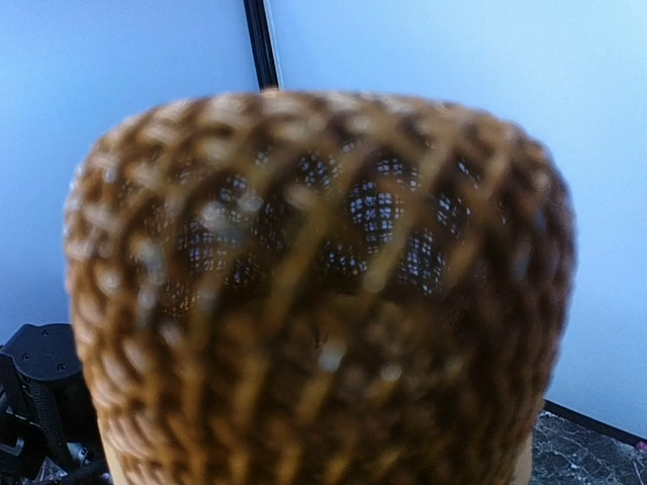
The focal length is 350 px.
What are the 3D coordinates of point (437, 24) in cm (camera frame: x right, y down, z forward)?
(15.3, -27.1, 35.3)

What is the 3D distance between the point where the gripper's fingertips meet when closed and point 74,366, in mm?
147

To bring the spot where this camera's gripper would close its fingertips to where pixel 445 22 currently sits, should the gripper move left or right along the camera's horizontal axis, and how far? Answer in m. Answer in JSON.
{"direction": "right", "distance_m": 0.160}

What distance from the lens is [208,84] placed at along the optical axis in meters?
0.59

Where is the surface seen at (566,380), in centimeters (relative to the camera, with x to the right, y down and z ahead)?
(34.9, 18.9, 36.5)

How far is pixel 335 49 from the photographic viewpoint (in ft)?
1.63

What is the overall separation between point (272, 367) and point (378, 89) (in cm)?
49.2

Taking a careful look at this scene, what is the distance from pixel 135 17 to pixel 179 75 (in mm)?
142

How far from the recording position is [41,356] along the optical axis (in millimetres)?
149

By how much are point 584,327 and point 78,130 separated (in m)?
0.79

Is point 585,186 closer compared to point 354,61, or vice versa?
point 585,186

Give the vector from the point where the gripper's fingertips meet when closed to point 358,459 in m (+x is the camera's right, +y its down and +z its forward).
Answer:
(0.007, -0.014, -0.042)

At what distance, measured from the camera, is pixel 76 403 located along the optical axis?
151 millimetres

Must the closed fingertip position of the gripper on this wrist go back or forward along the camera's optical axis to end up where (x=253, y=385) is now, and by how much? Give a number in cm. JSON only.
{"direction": "back", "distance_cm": 4.4}

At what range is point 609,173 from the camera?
263 millimetres

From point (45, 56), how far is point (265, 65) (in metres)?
0.42

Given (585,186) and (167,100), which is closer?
(585,186)

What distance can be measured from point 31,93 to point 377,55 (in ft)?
1.80

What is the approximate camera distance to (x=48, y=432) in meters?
0.14

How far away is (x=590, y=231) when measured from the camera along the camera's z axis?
0.30 m

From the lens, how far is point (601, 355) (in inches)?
12.44

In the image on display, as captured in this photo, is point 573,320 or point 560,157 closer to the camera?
point 560,157

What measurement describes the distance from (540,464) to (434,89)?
0.49 meters

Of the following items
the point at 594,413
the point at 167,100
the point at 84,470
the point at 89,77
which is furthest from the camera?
the point at 167,100

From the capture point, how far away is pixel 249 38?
0.61 meters

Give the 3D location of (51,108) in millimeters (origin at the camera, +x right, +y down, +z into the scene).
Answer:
(-426, -218, 419)

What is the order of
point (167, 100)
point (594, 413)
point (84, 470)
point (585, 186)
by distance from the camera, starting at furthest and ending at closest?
point (167, 100) → point (594, 413) → point (585, 186) → point (84, 470)
